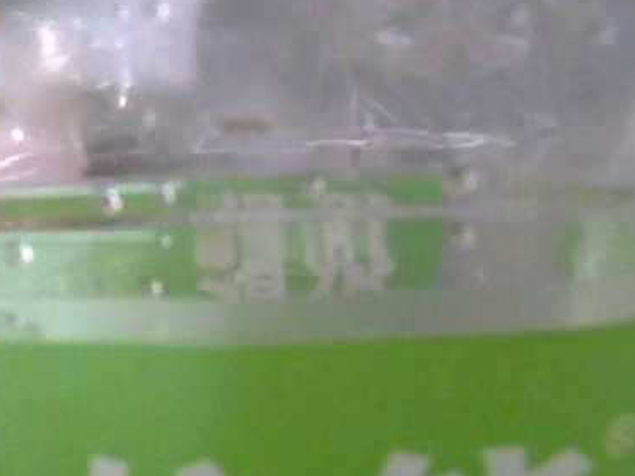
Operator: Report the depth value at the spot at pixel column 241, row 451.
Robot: 4.6 cm
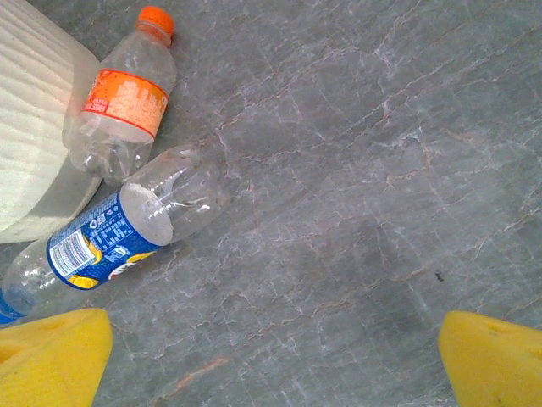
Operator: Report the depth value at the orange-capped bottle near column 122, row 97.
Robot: 26.0 cm
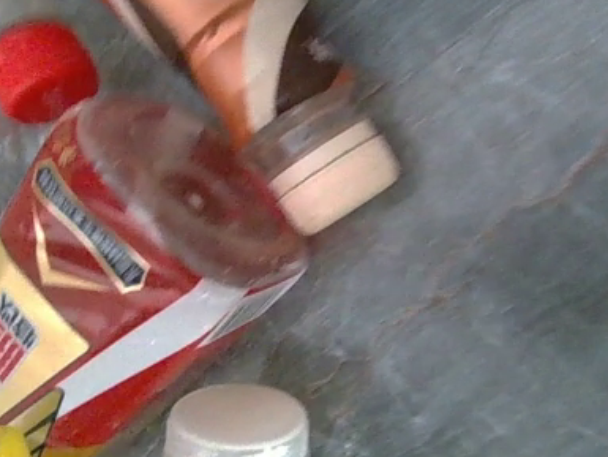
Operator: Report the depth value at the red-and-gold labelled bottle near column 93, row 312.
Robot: 14.8 cm
